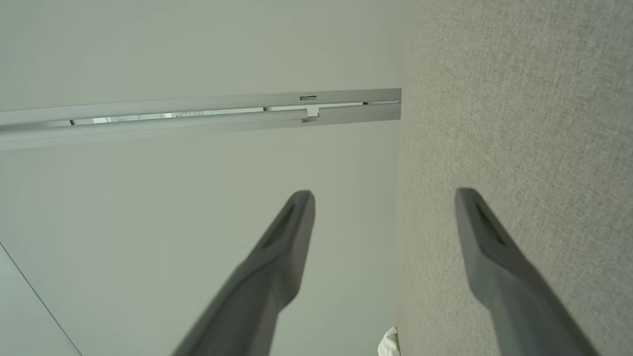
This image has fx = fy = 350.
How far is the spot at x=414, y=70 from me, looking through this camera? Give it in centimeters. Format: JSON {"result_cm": 34.2}
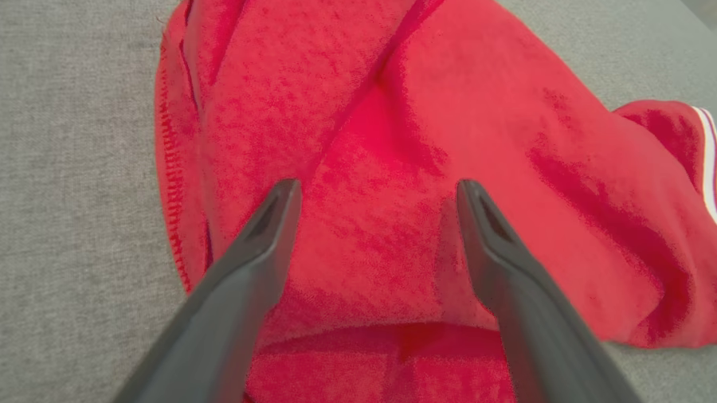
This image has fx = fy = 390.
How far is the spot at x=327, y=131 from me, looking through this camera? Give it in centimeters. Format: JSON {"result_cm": 11.8}
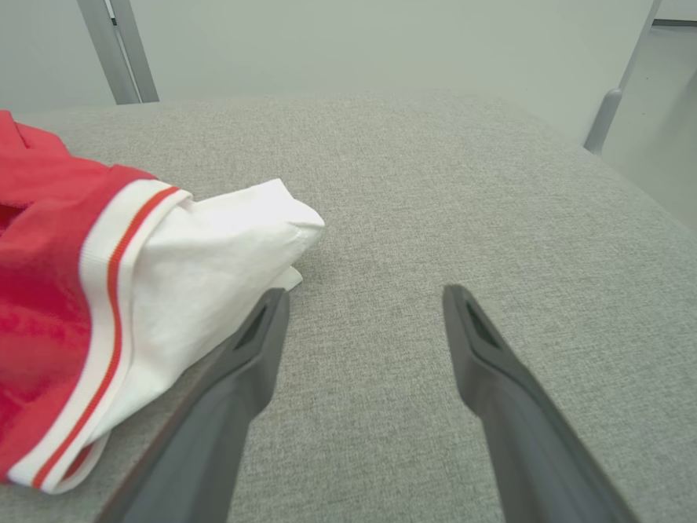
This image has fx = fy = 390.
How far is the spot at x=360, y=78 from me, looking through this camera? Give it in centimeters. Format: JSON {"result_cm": 74.5}
